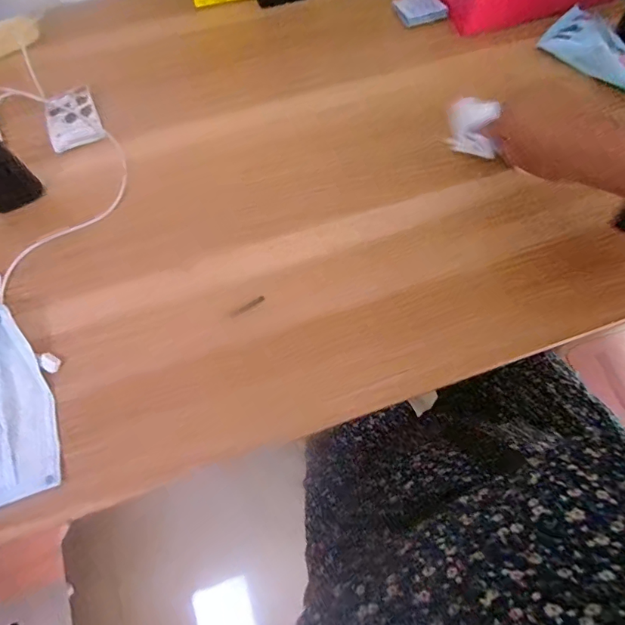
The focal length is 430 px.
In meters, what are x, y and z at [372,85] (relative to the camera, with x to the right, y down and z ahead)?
(0.076, -0.285, 0.514)

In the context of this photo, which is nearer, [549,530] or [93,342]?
[549,530]

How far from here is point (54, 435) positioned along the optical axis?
0.366 metres

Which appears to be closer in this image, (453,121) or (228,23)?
(453,121)

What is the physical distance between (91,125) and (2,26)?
0.181 metres

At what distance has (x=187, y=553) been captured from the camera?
3.585 ft

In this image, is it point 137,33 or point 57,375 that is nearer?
point 57,375

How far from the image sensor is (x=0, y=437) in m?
0.359

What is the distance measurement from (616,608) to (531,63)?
535 millimetres

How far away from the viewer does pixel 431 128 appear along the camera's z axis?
462mm

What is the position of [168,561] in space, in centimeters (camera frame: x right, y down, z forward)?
(-33.7, 58.1, 105.6)

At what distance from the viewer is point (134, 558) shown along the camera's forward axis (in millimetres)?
1005

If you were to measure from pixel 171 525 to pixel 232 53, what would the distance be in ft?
3.417

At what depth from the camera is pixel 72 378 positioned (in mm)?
385

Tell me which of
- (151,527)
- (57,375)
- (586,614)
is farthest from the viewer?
(151,527)

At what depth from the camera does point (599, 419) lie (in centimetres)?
53.9

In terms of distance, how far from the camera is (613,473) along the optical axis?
26.2cm

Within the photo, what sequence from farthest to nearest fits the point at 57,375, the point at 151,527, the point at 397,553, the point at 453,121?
the point at 151,527 → the point at 453,121 → the point at 57,375 → the point at 397,553

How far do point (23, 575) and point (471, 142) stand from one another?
3.169 ft

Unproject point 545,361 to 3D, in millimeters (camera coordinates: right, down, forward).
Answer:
(337, 68, 620)

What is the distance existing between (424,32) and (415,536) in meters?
0.565

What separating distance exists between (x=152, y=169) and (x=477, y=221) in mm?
370

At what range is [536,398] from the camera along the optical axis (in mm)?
571
